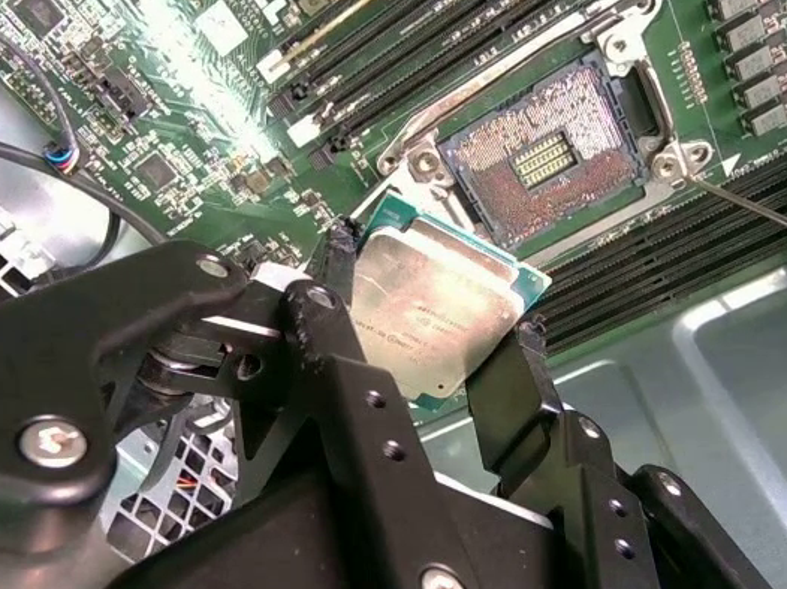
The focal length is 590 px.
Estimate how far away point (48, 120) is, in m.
0.206
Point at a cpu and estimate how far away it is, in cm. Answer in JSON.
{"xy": [424, 320], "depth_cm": 14.5}
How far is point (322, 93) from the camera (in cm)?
19.4
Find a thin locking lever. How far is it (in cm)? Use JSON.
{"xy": [774, 216], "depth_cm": 18.7}
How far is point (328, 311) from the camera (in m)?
0.112
